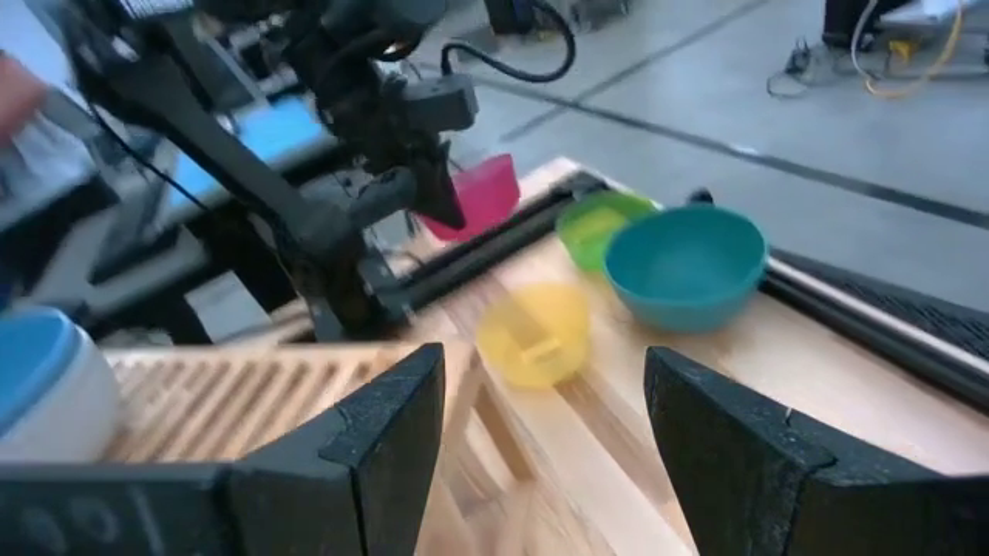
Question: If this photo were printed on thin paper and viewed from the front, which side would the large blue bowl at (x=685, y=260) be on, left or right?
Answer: right

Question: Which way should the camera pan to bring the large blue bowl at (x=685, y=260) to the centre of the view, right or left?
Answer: right

